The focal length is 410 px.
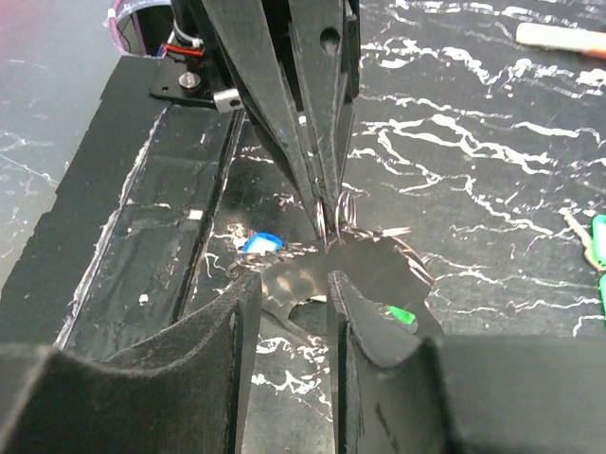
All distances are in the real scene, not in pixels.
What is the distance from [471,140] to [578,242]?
0.12 m

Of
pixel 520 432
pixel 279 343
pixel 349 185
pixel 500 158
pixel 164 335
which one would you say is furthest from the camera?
pixel 500 158

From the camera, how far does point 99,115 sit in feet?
1.21

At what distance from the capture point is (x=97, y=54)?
41.2 cm

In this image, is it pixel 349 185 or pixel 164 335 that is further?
pixel 349 185

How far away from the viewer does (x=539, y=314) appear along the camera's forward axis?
28.8 centimetres

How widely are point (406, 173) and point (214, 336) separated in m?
0.29

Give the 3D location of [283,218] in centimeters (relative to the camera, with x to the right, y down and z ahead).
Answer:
(-1.5, -0.7, 32.1)

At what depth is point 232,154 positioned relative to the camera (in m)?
0.35

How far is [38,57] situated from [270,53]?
36.6cm

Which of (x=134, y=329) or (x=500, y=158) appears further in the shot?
(x=500, y=158)

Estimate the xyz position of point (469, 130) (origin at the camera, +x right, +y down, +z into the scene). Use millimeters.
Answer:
(155, -89, 378)

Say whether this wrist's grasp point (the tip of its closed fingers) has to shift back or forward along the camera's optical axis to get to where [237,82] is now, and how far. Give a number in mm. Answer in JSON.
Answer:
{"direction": "forward", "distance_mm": 24}

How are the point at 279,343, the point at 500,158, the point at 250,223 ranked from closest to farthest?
the point at 279,343, the point at 250,223, the point at 500,158

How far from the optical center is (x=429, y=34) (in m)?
0.45

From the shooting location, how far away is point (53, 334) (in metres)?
0.27

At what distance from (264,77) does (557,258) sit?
0.27 meters

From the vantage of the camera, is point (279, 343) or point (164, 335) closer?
point (164, 335)

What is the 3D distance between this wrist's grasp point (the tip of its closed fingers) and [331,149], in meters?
0.06

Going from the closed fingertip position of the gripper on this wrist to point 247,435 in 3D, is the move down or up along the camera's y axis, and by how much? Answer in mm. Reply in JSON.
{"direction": "down", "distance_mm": 105}

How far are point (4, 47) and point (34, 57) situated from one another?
0.04m

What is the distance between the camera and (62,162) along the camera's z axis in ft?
1.11

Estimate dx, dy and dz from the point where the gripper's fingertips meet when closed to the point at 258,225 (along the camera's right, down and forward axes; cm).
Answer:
(-3.0, -2.0, 16.7)

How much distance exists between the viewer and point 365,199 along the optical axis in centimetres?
33.4

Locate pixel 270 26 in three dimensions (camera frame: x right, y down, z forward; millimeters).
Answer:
(-13, -78, 161)

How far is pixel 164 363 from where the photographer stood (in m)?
0.07
